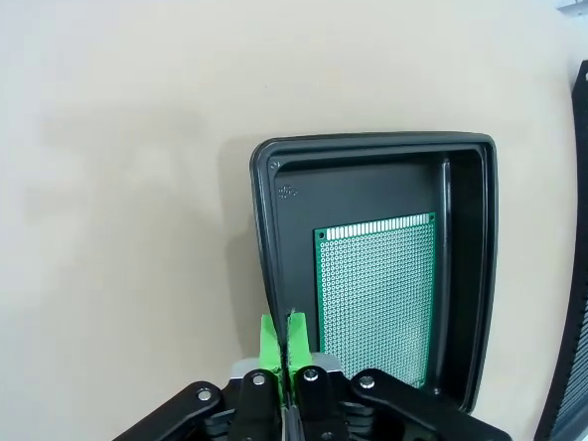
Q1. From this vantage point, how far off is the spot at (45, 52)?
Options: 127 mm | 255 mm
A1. 127 mm

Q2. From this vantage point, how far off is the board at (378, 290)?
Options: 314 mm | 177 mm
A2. 177 mm

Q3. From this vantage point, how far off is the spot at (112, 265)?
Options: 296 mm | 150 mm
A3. 150 mm

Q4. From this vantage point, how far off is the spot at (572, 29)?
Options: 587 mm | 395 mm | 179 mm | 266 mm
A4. 266 mm

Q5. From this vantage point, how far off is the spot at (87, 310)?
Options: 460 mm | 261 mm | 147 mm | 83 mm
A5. 147 mm

